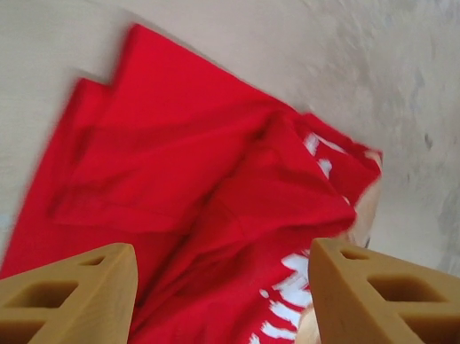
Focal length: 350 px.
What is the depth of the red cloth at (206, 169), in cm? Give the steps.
True size ≈ 17.2 cm
Endpoints: (136, 303), (250, 87)
Apparent size = √((250 − 136)² + (303 − 87)²) = 244 px
Depth = focal length × true size ÷ apparent size = 350 × 17.2 ÷ 244 = 24.7 cm
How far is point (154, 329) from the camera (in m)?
0.210
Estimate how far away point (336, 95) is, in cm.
35.5
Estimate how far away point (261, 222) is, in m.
0.235
